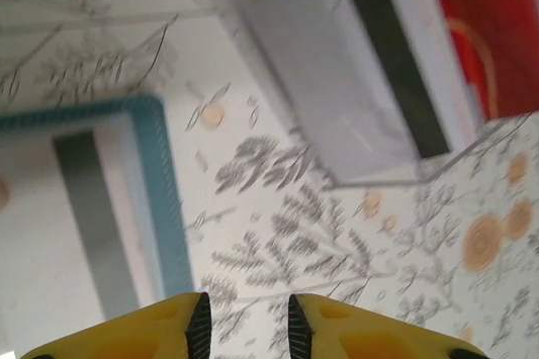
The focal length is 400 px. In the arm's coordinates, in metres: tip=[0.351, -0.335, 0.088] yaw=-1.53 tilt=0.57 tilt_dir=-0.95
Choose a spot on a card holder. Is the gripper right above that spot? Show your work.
Card holder: pixel (157, 186)
Spot straight below the gripper: (169, 235)
Offset right in the image ≈ -0.004 m
Offset up in the image ≈ 0.019 m
Image right, in the arm's axes = (cos(yaw), sin(yaw)) = (cos(-1.53), sin(-1.53)) = (0.041, -0.999)
Image up, in the arm's axes = (-sin(yaw), cos(yaw)) = (0.999, 0.041)
Move = offset right · image right + offset up · image up = -0.004 · (0.041, -0.999) + 0.019 · (0.999, 0.041) = (0.019, 0.005) m
Goal = tip + move = (0.351, -0.335) + (0.019, 0.005) = (0.370, -0.330) m
Distance to move = √(0.019² + 0.005²) = 0.01965 m
Lined up (within 0.02 m)? 0.01965 < 0.02, so yes
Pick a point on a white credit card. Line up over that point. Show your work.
White credit card: pixel (29, 247)
Spot straight below the gripper: (169, 235)
Offset right in the image ≈ -0.047 m
Offset up in the image ≈ 0.005 m (measured in the arm's xy plane; from this camera angle, the point appears below the landing spot)
Image right, in the arm's axes = (cos(yaw), sin(yaw)) = (cos(-1.53), sin(-1.53)) = (0.041, -0.999)
Image up, in the arm's axes = (-sin(yaw), cos(yaw)) = (0.999, 0.041)
Move = offset right · image right + offset up · image up = -0.047 · (0.041, -0.999) + 0.005 · (0.999, 0.041) = (0.003, 0.047) m
Goal = tip + move = (0.351, -0.335) + (0.003, 0.047) = (0.354, -0.288) m
Distance to move = √(0.003² + 0.047²) = 0.047 m
Lined up to begin with (within 0.02 m)? 0.047 ≥ 0.02, so no
